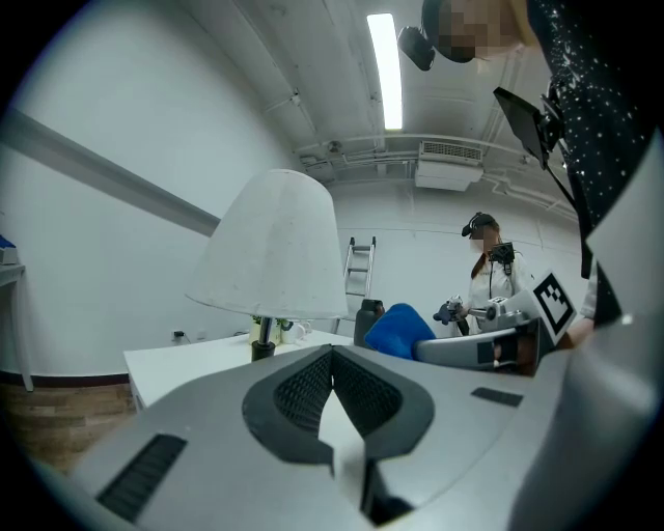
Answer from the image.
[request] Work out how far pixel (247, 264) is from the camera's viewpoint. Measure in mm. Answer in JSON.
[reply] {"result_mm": 125}
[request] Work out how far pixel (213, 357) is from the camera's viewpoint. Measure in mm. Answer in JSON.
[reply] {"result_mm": 340}
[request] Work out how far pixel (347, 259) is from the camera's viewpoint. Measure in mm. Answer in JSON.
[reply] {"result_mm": 2389}
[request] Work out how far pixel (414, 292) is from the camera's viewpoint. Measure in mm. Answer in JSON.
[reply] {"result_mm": 2142}
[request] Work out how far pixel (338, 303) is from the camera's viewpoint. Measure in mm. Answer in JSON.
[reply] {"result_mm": 169}
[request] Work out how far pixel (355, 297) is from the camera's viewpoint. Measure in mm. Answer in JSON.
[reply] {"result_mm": 2281}
